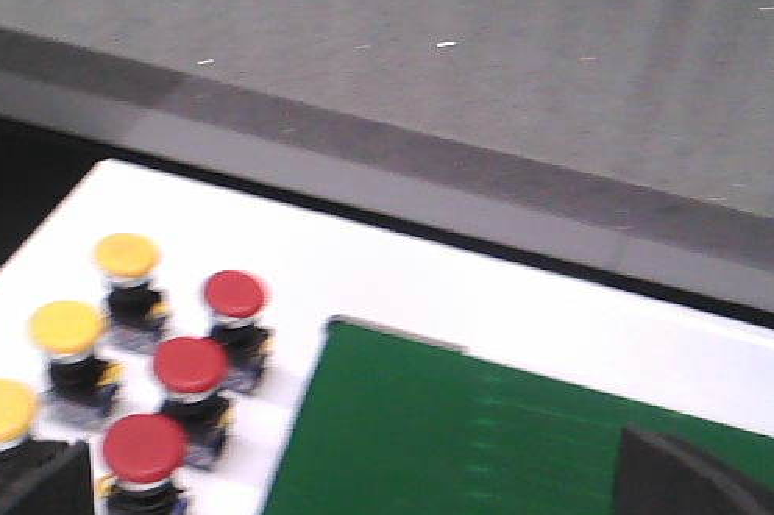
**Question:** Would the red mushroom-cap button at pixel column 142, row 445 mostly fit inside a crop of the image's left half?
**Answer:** yes

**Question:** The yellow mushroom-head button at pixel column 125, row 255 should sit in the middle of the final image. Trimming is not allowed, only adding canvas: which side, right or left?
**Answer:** left

